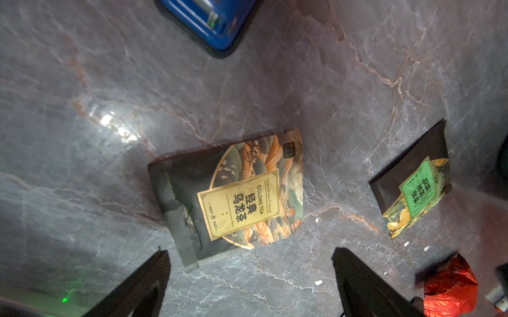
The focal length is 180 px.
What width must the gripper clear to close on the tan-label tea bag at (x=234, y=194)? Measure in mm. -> 89mm
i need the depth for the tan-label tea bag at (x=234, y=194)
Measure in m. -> 0.109m
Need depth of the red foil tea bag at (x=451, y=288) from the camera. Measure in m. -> 0.222m
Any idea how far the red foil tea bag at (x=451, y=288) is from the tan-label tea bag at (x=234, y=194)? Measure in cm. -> 31.3cm
